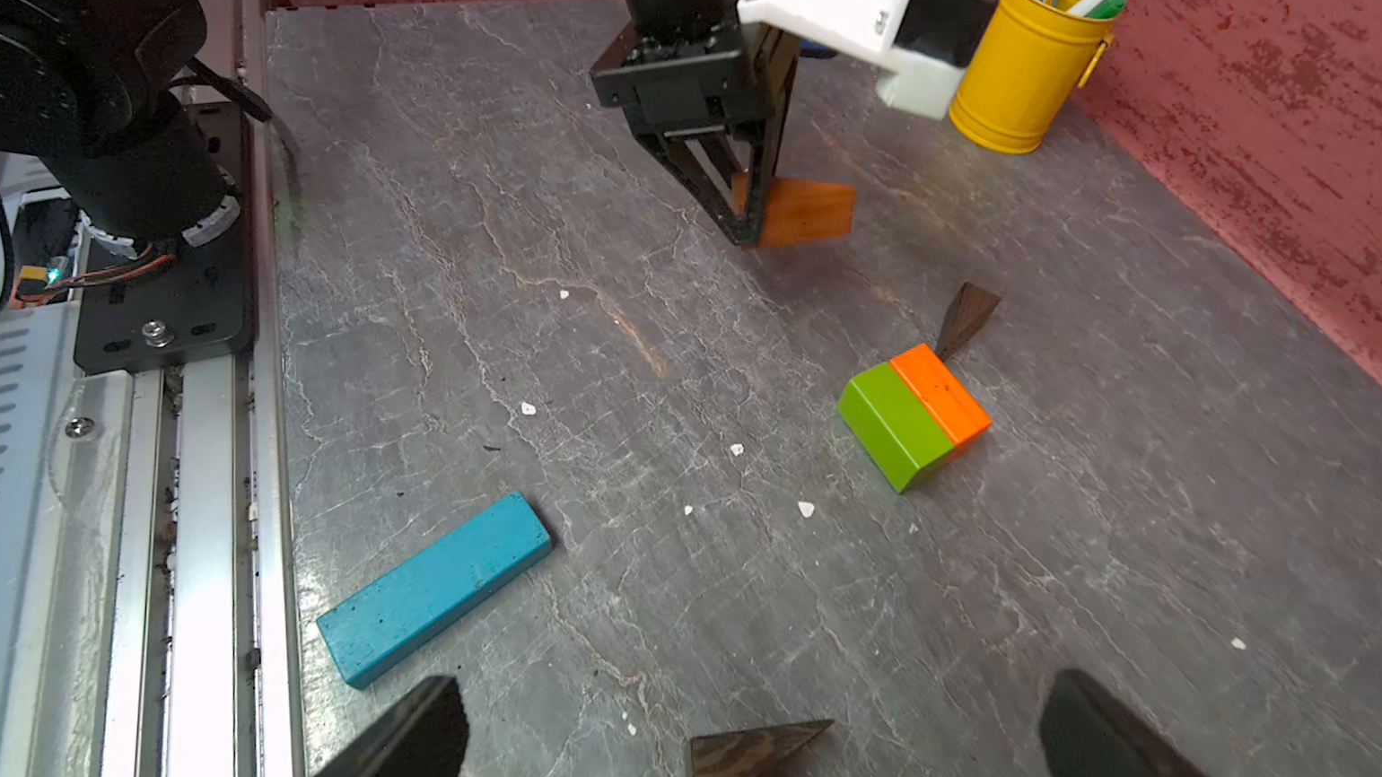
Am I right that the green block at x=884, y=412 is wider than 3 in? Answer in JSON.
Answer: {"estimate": false}
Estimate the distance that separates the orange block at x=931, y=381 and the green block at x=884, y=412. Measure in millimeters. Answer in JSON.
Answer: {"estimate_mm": 39}
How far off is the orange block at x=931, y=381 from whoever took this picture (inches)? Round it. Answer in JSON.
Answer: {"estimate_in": 14}
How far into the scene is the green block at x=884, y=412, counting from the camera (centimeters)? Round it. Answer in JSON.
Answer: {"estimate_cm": 33}
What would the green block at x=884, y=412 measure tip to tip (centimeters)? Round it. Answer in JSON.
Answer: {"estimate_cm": 6}
